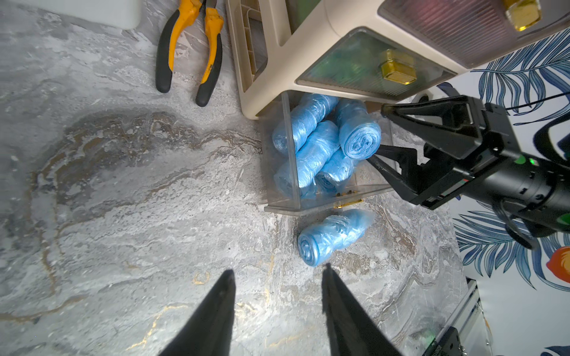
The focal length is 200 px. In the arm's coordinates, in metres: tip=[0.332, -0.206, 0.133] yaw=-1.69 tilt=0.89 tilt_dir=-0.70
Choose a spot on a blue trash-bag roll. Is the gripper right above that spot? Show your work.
Blue trash-bag roll: pixel (327, 236)
Spot straight below the gripper: (210, 251)
Error right in the picture: about 0.124 m
Error up in the picture: about 0.010 m
Picture right, in the arm's axes = (cos(yaw), sin(yaw)) = (cos(-1.69), sin(-1.69)) = (-0.119, -0.993)
Picture up, in the arm's axes = (-sin(yaw), cos(yaw)) = (0.993, -0.119)
Move = error right * picture right + error up * picture up = 0.124 * (-0.119, -0.993) + 0.010 * (0.993, -0.119) = (-0.005, -0.124) m
Goal = tip + move = (0.332, -0.206) + (-0.005, -0.124) = (0.327, -0.330) m
Length of the move = sqrt((-0.005)^2 + (-0.124)^2) = 0.124 m
Lined up (within 0.02 m)? 0.124 >= 0.02, so no
